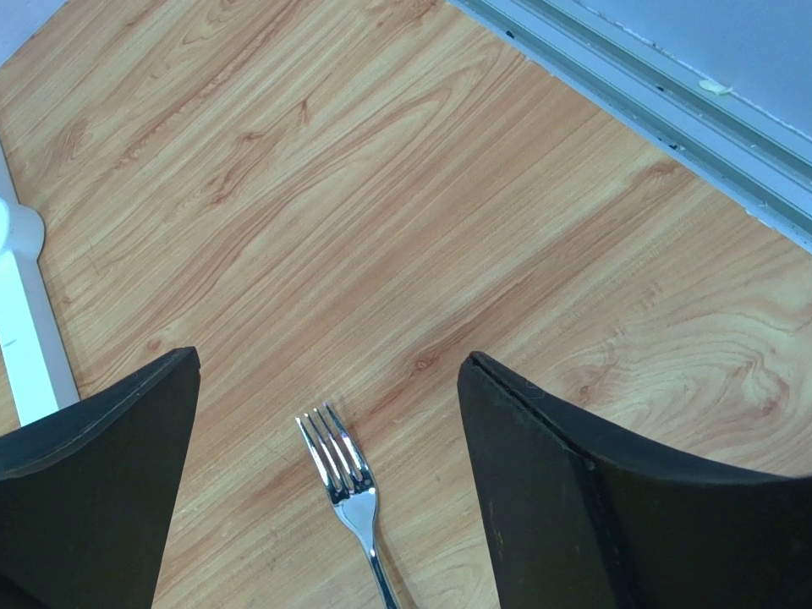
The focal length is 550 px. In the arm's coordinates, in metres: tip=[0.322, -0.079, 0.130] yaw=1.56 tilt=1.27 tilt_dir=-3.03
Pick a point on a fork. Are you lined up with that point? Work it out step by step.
Fork: at (346, 475)
Where the gripper would land, going straight down: (423, 422)
Offset right in the picture ≈ -0.038 m
Offset up in the picture ≈ -0.023 m
Picture right, in the arm's axes = (cos(yaw), sin(yaw)) = (cos(1.56), sin(1.56)) = (0.011, 1.000)
Picture up, in the arm's axes = (-sin(yaw), cos(yaw)) = (-1.000, 0.011)
Move = offset right × picture right + offset up × picture up = -0.038 × (0.011, 1.000) + (-0.023) × (-1.000, 0.011) = (0.023, -0.038) m
New position = tip + move = (0.322, -0.079) + (0.023, -0.038) = (0.345, -0.117) m
Distance to move = √(0.023² + (-0.038)²) = 0.044 m
Lined up (within 0.02 m)? 0.044 ≥ 0.02, so no
